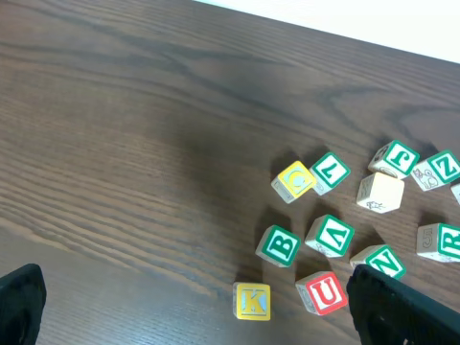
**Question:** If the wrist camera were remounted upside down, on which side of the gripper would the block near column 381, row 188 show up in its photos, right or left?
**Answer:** left

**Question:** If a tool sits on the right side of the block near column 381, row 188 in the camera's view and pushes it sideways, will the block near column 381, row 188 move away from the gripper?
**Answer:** no

